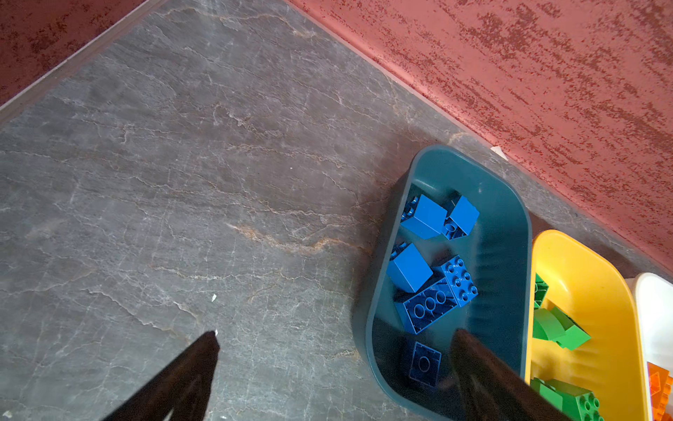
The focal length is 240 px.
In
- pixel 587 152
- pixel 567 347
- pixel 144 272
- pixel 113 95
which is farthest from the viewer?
pixel 587 152

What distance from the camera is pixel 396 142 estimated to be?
340mm

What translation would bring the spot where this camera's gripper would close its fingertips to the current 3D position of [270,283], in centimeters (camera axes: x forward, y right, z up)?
(14.7, -6.4, -2.1)

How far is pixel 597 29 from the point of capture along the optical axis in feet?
0.845

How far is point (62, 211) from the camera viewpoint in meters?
0.209

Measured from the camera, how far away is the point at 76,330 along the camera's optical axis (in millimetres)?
190

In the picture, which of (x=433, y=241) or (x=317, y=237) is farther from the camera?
(x=433, y=241)

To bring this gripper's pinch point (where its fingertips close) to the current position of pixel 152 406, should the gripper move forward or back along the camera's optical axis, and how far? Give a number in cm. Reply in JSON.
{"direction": "back", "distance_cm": 3.2}

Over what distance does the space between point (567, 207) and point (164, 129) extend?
0.610 metres

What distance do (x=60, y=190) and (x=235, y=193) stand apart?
5.77 inches

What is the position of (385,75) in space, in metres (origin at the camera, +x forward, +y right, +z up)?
(0.370, 0.080, 0.195)

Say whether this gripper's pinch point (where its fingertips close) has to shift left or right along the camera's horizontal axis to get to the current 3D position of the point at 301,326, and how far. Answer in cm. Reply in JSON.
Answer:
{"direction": "left", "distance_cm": 3.1}

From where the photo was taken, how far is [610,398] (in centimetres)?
27.3

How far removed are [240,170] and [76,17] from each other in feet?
0.871

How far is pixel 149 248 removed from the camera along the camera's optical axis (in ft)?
0.721

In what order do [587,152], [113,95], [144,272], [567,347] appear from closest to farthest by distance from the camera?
[144,272]
[113,95]
[567,347]
[587,152]

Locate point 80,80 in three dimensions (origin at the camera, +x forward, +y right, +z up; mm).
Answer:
(243, -261, 123)

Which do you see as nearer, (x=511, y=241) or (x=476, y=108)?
(x=511, y=241)

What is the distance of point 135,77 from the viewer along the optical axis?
0.260 metres

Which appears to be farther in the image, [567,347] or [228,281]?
[567,347]

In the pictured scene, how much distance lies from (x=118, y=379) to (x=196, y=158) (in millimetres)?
192

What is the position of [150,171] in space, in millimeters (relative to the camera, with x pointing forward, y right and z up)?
(238, -184, 35)

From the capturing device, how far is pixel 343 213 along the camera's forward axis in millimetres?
284

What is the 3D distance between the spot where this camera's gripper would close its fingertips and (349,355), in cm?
17.5

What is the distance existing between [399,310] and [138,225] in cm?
27.2

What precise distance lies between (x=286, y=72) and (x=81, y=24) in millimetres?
248

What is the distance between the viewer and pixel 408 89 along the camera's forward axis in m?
0.397
